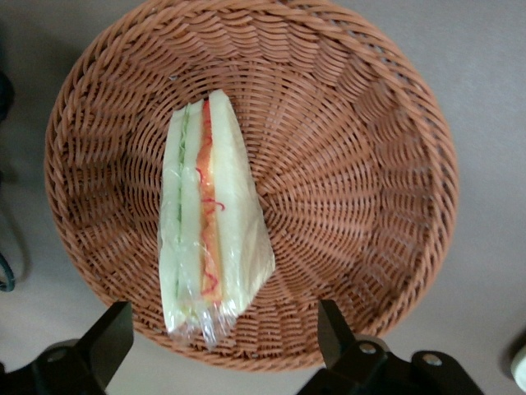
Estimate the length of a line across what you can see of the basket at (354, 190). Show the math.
Real span ≈ 28.4 cm
Edge pixels: (47, 185), (456, 185)
Span in the image = 456 - 47 = 409 px
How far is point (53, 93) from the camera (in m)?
0.265
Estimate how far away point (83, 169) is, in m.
0.242
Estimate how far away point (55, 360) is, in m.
0.099
